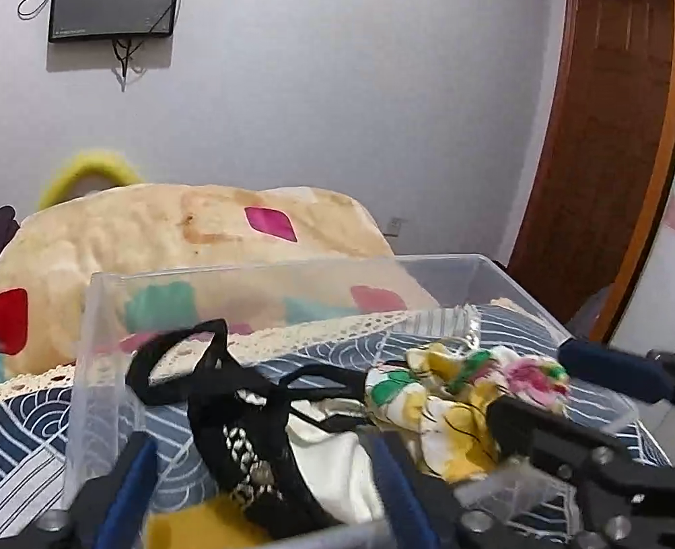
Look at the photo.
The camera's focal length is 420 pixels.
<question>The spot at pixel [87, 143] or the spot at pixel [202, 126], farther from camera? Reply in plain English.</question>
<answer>Probably the spot at pixel [202, 126].</answer>
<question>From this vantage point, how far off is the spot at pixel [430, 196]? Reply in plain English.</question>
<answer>1.96 m or so.</answer>
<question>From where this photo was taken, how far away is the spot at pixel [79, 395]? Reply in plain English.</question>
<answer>It's roughly 0.12 m from the lens.</answer>
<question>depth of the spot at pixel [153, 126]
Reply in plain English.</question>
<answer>It's 1.25 m away.</answer>
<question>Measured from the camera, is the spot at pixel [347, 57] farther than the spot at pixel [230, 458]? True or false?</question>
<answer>true</answer>
